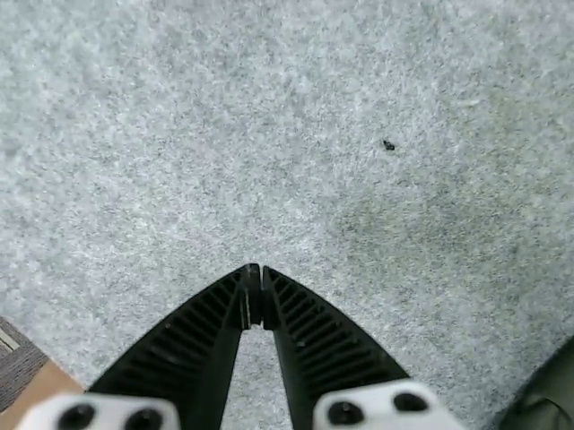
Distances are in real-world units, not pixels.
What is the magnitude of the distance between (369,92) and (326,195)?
4.8 centimetres

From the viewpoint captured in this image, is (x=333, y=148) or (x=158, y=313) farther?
(x=158, y=313)

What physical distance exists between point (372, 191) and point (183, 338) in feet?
0.38

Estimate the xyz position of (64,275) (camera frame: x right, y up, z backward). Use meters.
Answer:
(-0.116, -0.036, -0.223)

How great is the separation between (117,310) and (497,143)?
0.684 ft

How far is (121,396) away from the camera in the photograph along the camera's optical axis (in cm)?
7.8

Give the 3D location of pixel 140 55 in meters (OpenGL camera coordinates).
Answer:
(-0.061, 0.069, -0.184)

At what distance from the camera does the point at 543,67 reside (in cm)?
16.1

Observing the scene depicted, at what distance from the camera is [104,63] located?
18.5 centimetres

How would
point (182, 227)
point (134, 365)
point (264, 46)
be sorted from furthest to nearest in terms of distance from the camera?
point (182, 227) > point (264, 46) > point (134, 365)

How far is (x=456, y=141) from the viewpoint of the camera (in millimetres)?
173

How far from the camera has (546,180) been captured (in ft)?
0.58

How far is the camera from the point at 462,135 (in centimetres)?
17.2

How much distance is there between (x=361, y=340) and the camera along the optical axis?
0.09 meters

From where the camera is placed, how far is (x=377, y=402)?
7.4 centimetres

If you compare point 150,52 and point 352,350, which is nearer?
point 352,350

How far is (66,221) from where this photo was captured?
21.2 centimetres

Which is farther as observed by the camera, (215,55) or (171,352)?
(215,55)

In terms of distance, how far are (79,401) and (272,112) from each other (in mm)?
135

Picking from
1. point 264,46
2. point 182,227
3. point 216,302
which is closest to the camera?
point 216,302

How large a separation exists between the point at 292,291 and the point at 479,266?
12.0 cm

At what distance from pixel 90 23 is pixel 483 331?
0.780 feet

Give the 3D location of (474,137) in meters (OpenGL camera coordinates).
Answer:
(0.083, 0.030, -0.172)
